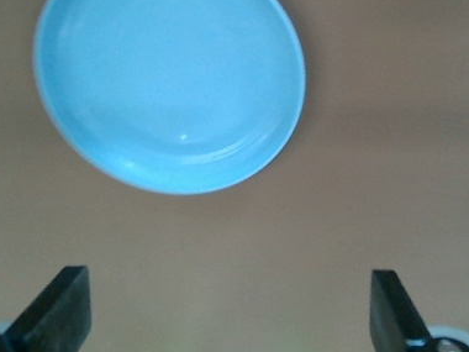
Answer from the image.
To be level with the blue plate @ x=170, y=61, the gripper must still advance 210 millimetres.
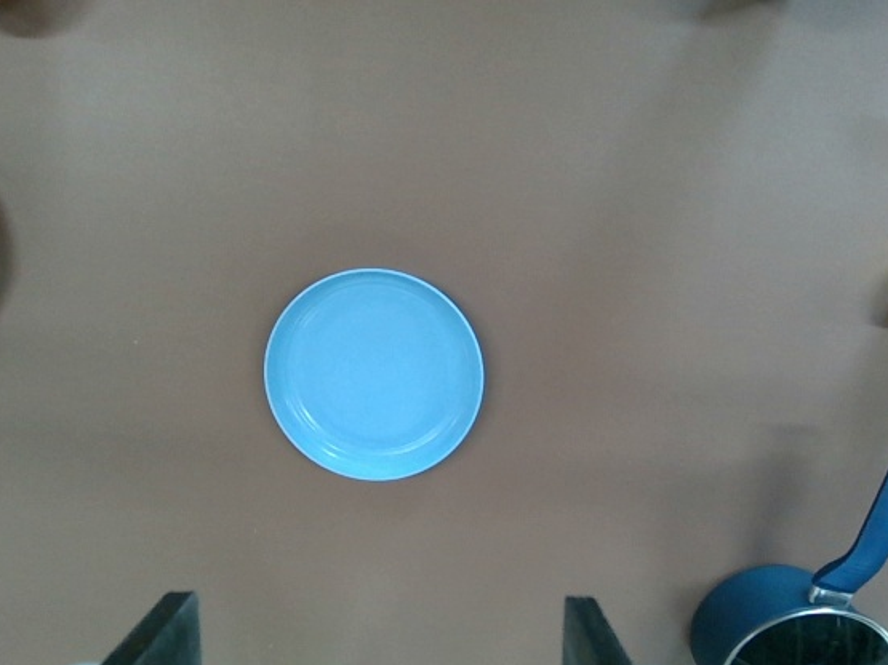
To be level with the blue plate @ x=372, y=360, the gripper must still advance 418 millimetres.
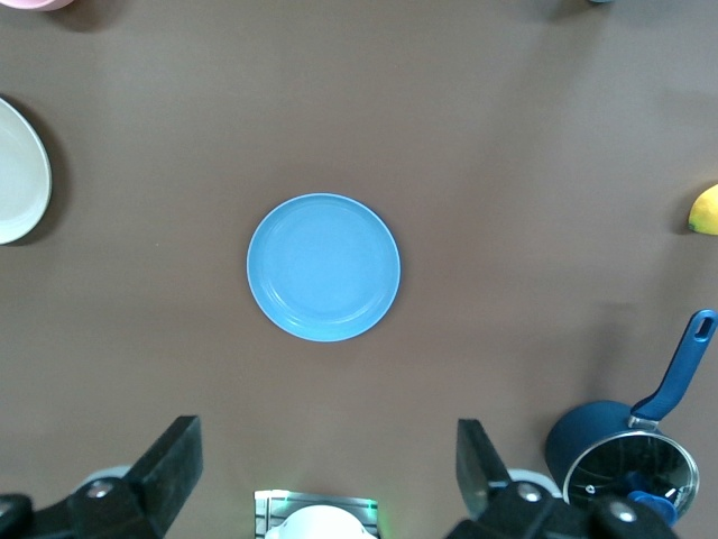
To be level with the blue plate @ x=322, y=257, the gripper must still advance 419 millimetres.
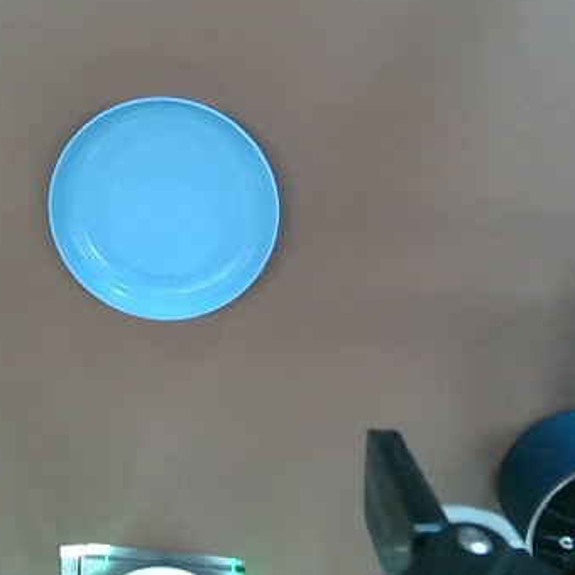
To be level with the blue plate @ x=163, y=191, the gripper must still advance 420 millimetres.
